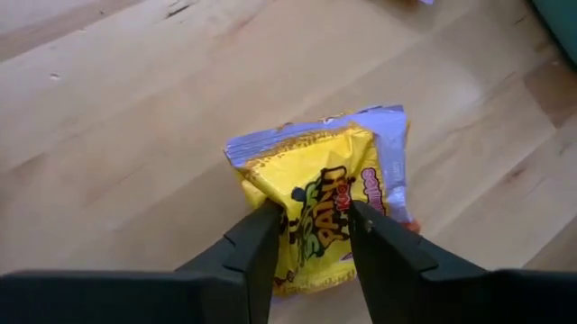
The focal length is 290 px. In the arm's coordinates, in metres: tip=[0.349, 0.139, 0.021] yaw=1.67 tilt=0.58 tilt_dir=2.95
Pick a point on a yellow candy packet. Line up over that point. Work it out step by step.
Yellow candy packet: pixel (315, 181)
Going straight down, the gripper lands at: (317, 215)
Error right in the image ≈ -0.005 m
Error up in the image ≈ 0.011 m
Image right, in the arm's axes = (cos(yaw), sin(yaw)) = (cos(1.67), sin(1.67)) = (-0.099, 0.995)
Image up, in the arm's axes = (-sin(yaw), cos(yaw)) = (-0.995, -0.099)
Move = error right × image right + error up × image up = -0.005 × (-0.099, 0.995) + 0.011 × (-0.995, -0.099) = (-0.010, -0.006) m
Target = tip + move = (0.349, 0.139) + (-0.010, -0.006) = (0.339, 0.133) m
Distance to move = √((-0.010)² + (-0.006)²) = 0.012 m
Lined up before moving (within 0.02 m)? 0.012 < 0.02, so yes
